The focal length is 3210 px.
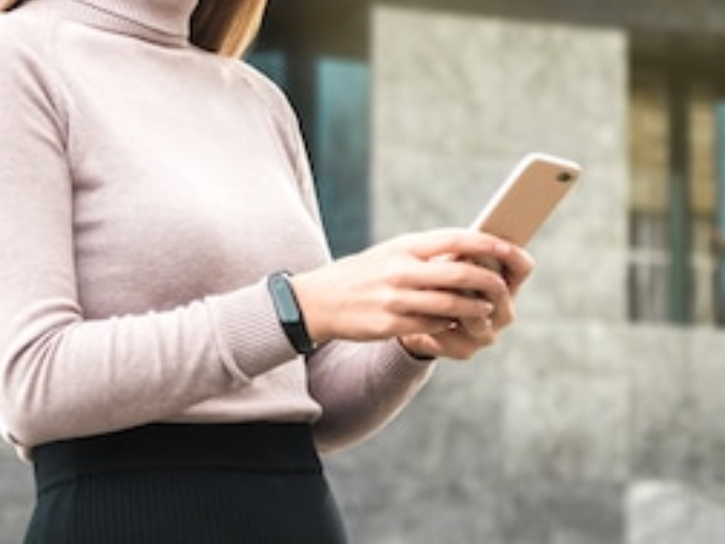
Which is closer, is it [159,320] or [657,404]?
[159,320]

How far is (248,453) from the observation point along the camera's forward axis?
2950 millimetres

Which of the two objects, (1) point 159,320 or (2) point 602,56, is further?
(2) point 602,56

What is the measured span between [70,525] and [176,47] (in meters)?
0.53

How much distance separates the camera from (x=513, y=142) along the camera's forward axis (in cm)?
1628

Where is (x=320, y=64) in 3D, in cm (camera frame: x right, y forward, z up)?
(-21, 1619, 104)

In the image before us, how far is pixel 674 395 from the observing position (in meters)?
16.5

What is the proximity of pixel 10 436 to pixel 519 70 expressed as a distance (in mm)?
13552

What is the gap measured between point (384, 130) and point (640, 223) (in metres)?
1.78

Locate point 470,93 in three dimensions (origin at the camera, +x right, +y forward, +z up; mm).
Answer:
(544, 16188, 900)

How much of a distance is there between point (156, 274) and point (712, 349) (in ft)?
45.2

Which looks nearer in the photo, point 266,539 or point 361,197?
point 266,539

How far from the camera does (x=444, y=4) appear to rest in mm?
16159

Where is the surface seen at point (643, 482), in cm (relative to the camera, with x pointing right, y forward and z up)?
(142, 1628, -106)

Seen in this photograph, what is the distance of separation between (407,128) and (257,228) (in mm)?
12953

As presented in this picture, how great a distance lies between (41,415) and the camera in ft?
9.32

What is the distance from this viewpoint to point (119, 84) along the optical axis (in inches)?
120

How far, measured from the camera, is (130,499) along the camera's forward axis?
2.89 m

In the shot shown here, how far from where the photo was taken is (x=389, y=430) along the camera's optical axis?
624 inches

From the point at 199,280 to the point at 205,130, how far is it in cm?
18

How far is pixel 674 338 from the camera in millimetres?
16516
